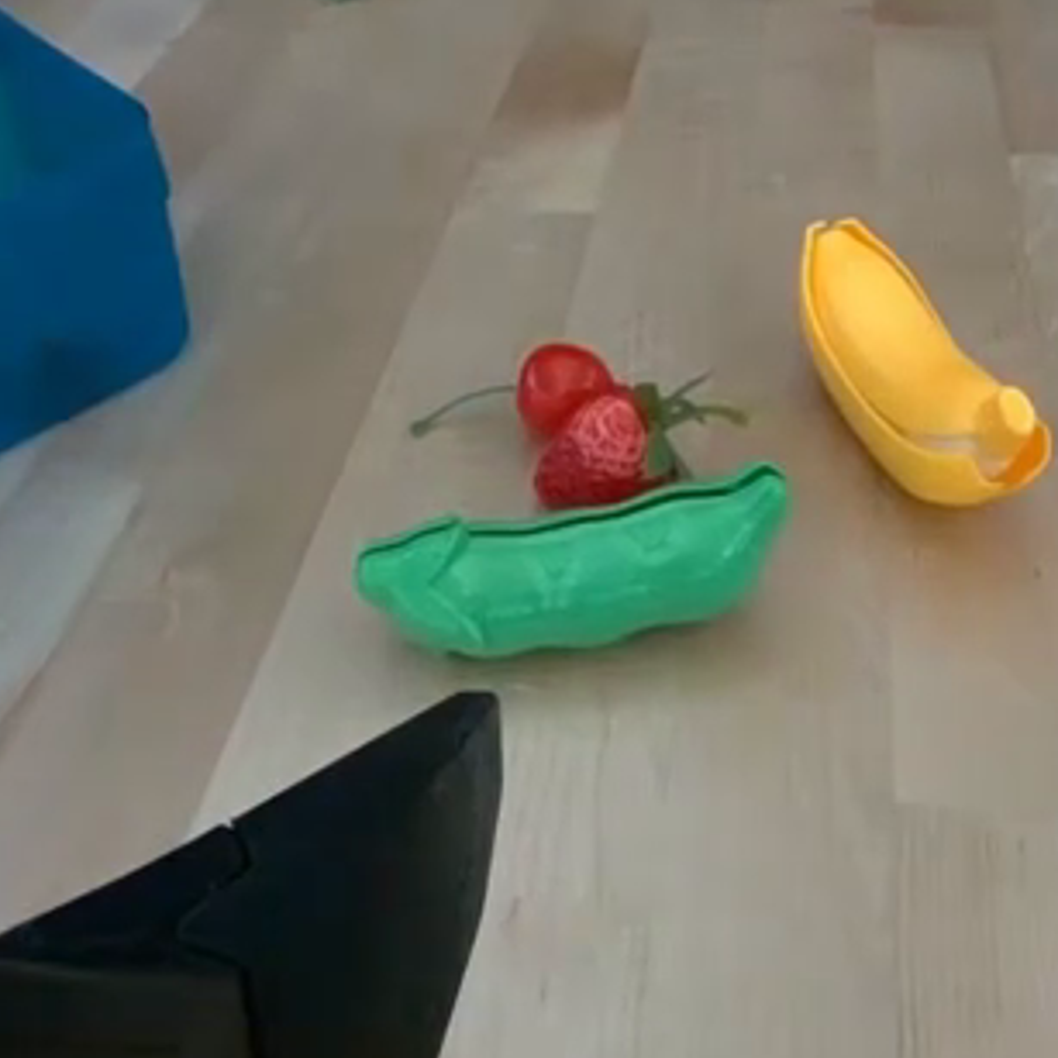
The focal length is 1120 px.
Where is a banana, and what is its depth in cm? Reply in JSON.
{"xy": [945, 425], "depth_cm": 25.2}
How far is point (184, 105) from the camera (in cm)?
41.0
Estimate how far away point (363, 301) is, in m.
0.331
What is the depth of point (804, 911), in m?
0.208
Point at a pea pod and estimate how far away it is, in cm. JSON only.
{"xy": [563, 580], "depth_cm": 22.8}
